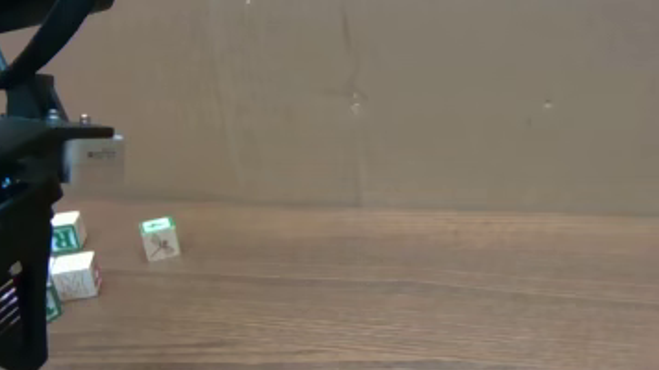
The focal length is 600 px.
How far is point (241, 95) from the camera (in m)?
0.64
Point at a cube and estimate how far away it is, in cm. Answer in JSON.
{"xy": [74, 269], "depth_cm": 49.8}
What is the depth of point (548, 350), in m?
0.41
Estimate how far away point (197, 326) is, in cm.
46.3
